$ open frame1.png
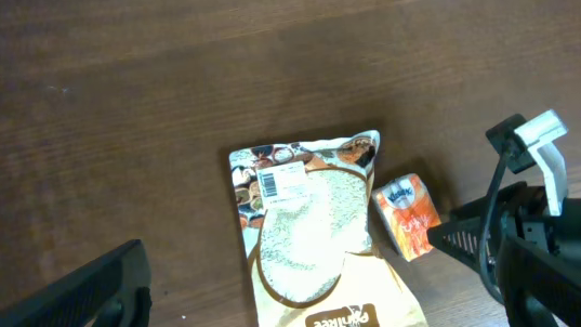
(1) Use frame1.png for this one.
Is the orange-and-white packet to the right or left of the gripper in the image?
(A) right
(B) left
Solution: A
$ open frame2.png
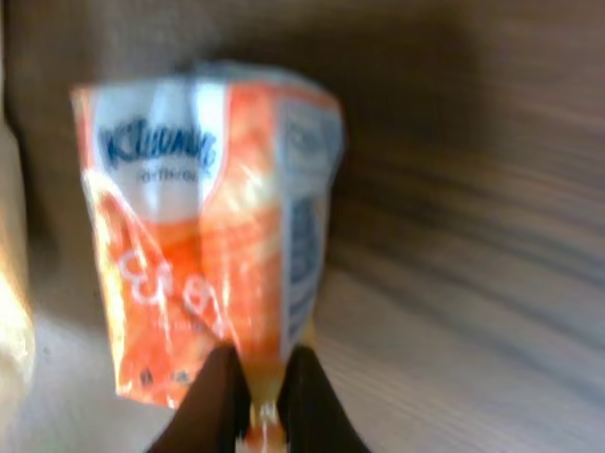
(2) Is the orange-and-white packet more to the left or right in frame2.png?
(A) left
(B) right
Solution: A
